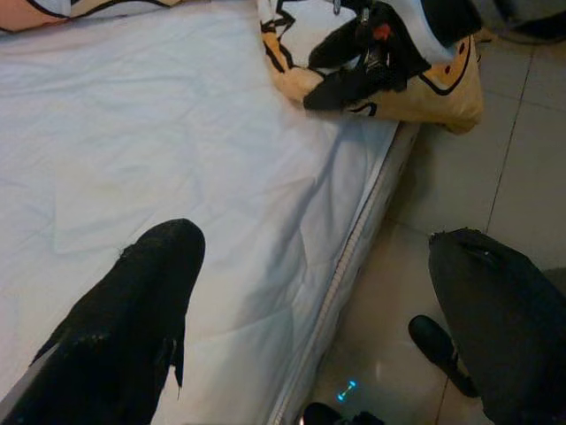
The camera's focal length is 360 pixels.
Input: Find the depth of point (x=57, y=123). Use a full sentence.
Output: Point (x=57, y=123) appears at a camera distance of 12.8 in.
Input: Range to point (x=126, y=332)? Use a full sentence.
Output: The z-distance from the camera to point (x=126, y=332) is 2.4 in.
Input: What's the z-distance of point (x=388, y=238) from the camera? Use a full sentence.
Output: Point (x=388, y=238) lies at roughly 35.2 in from the camera.
Input: Give the depth of point (x=116, y=278) relative to the camera. Use a full sentence.
Output: The distance from the camera to point (x=116, y=278) is 2.7 in.
Input: Give an estimate of the distance between point (x=57, y=123) and point (x=506, y=336). Use a full sentence.
Output: Point (x=506, y=336) lies at a distance from point (x=57, y=123) of about 14.7 in.
